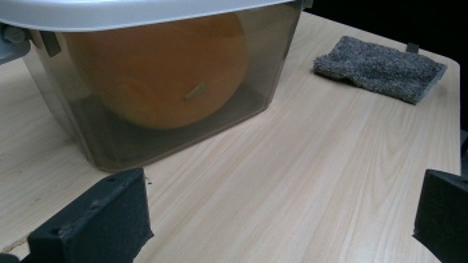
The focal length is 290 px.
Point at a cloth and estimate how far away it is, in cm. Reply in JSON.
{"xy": [380, 66], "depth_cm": 38.7}
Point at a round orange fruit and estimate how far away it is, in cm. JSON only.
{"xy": [167, 66], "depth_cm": 19.3}
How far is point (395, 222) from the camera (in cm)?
23.5
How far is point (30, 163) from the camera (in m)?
0.23
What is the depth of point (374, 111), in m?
0.35
